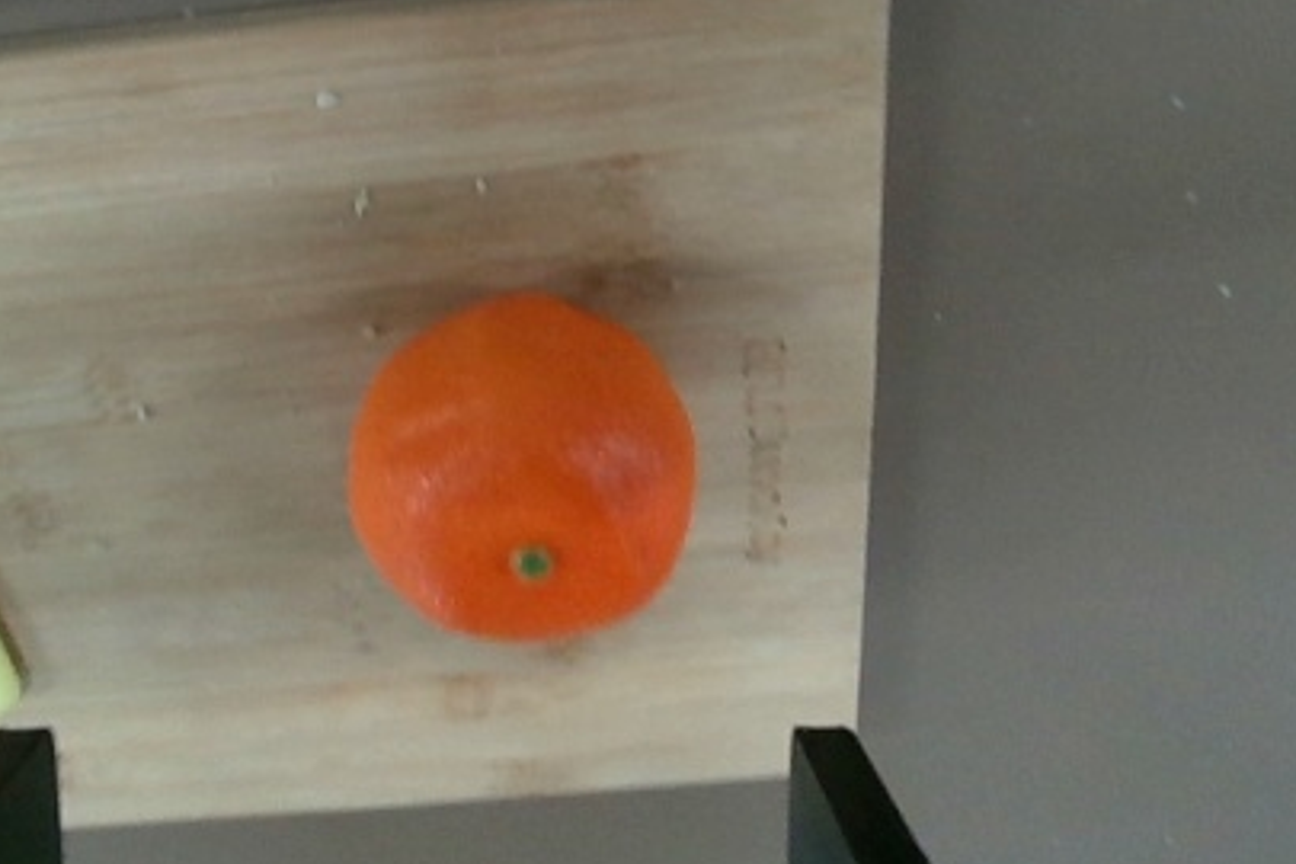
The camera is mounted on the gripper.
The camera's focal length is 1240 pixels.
check: width of the orange < 4.1 centimeters? Return a boolean.

False

Give the depth of the orange relative to the camera. Measure in centimeters.

23.4 centimeters.

what is distance of the board to the camera
Measure in centimeters.

27.1 centimeters.

